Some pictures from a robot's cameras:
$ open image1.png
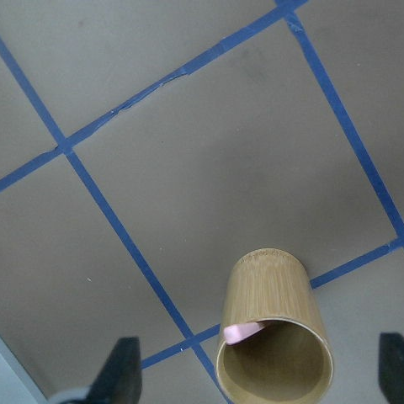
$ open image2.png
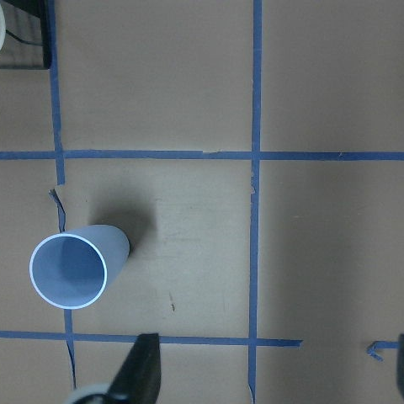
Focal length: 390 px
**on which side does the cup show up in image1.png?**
Right

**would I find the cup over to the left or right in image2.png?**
Left

